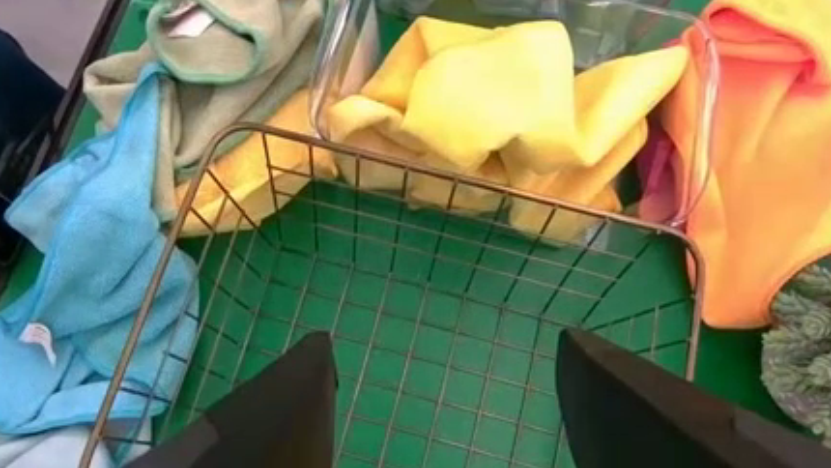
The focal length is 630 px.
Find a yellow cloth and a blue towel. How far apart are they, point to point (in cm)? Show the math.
Yellow cloth: at (472, 107), depth ≈ 37.2 cm
Blue towel: at (33, 380), depth ≈ 41.8 cm
Difference in the image plane ≈ 33.5 cm
Depth difference = 41.8 - 37.2 = 4.6 cm
Straight-line distance = sqrt(difference in the image plane^2 + depth difference^2) = sqrt(33.5^2 + 4.6^2) = 33.8 cm
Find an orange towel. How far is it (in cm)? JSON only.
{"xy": [791, 205], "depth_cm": 42.0}
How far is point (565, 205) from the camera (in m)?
0.346
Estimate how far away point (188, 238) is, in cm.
47.1
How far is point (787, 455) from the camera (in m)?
0.064
